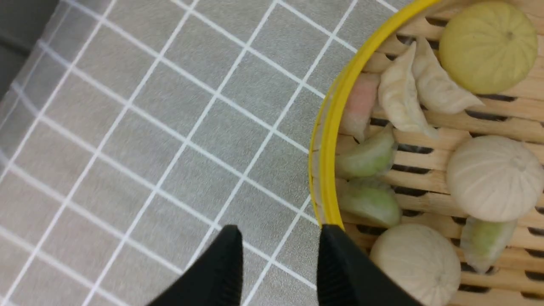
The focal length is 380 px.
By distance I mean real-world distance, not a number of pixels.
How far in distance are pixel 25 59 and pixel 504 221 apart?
12.40 inches

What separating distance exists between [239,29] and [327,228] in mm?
193

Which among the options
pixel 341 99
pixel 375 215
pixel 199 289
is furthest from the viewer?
pixel 375 215

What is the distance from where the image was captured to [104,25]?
0.860 feet

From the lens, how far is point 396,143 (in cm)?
23.1

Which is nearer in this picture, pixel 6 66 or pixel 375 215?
pixel 375 215

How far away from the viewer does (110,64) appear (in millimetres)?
261

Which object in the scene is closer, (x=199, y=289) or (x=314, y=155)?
(x=199, y=289)

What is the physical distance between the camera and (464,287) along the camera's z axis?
9.29 inches

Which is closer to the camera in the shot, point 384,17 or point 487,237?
point 487,237

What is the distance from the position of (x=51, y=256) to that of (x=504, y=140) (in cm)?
29.0

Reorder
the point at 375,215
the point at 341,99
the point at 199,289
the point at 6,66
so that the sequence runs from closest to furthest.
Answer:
the point at 199,289, the point at 341,99, the point at 375,215, the point at 6,66

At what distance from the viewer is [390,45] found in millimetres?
229

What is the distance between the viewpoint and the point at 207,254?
94 mm

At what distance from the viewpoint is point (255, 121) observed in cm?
26.4

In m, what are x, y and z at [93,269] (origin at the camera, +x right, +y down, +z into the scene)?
(-0.121, 0.075, 0.258)

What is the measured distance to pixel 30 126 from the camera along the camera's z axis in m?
0.259

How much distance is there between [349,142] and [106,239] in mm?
173

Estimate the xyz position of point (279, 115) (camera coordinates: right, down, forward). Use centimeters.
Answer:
(0.4, -2.9, 26.5)

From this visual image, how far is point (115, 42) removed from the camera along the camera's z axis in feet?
0.859

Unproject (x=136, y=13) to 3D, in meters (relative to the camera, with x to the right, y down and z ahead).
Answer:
(-0.094, -0.098, 0.263)

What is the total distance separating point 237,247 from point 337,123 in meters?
0.114

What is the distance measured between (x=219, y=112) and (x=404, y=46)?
125 millimetres
